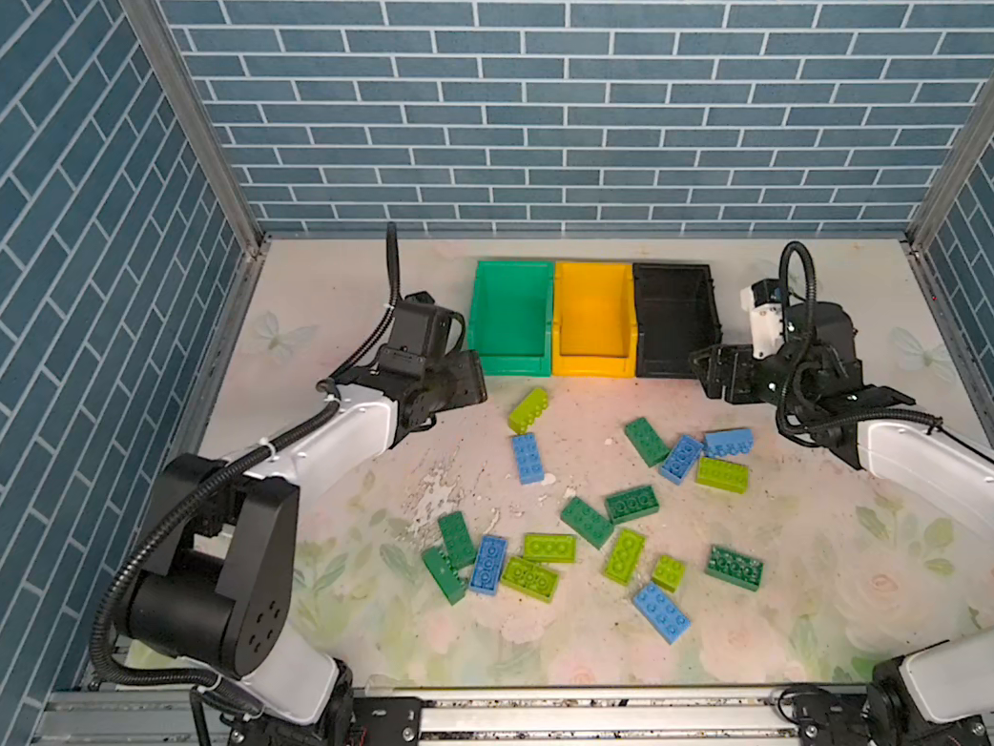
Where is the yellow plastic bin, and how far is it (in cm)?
(594, 300), 112.9 cm
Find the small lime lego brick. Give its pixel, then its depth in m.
(670, 572), 0.853 m
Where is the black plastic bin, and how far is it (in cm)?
(689, 345), 90.5 cm
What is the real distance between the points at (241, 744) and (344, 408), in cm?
43.0
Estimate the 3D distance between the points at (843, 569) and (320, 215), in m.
0.987
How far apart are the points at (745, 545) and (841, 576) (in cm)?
11.9
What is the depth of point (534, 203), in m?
1.215
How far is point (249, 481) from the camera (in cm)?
49.2
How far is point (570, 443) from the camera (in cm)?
98.4
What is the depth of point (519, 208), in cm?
123.0
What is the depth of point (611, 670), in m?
0.802
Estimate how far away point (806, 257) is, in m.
0.698
